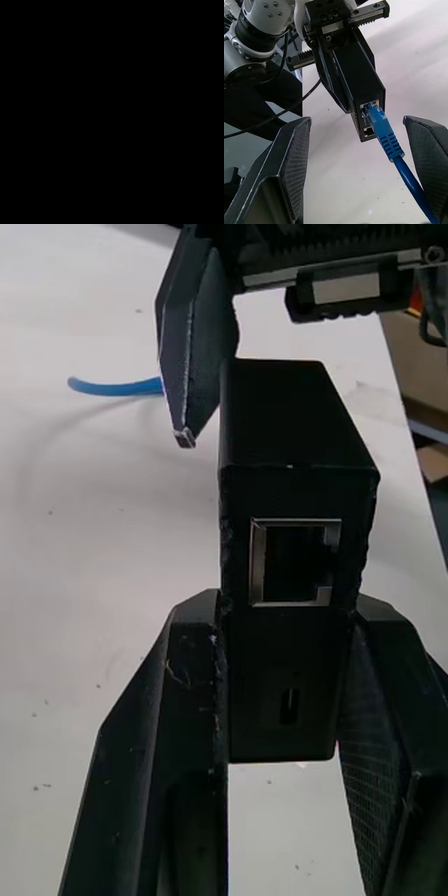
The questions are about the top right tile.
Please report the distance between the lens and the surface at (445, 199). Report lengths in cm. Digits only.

6.3

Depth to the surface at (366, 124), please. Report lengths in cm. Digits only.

12.0

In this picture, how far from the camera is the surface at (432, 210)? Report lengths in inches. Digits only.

2.7

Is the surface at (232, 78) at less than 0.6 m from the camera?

Yes.

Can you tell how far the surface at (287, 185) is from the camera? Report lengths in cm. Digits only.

6.3

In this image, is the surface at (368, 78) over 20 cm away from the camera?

No.

